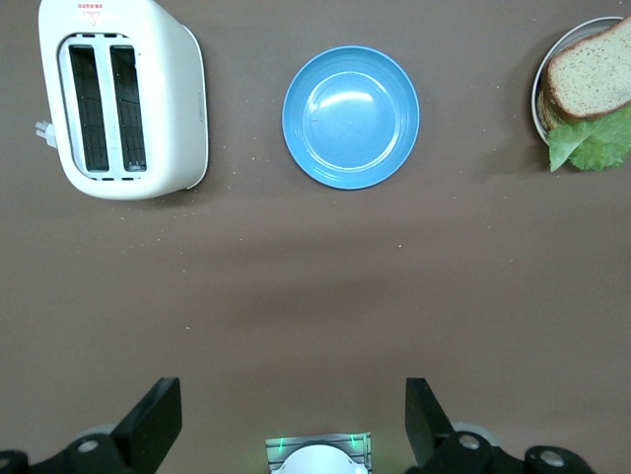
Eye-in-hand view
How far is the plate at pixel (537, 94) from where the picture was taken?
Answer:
About 56.0 cm.
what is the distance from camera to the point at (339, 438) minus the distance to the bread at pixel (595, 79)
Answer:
The point at (339, 438) sits 18.0 cm further back.
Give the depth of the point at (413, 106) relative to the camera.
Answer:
I'd estimate 55.1 cm.
